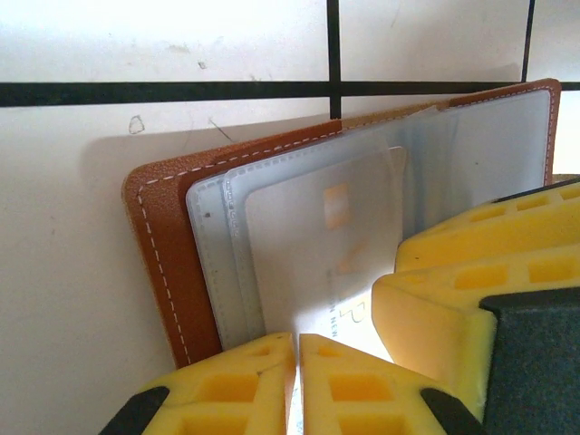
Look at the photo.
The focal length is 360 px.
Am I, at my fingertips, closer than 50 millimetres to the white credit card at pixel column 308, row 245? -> Yes.
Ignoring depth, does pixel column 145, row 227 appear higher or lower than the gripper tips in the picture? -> Higher.
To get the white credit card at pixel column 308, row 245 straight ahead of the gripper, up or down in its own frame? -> Up.
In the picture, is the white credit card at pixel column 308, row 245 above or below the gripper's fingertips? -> Above.
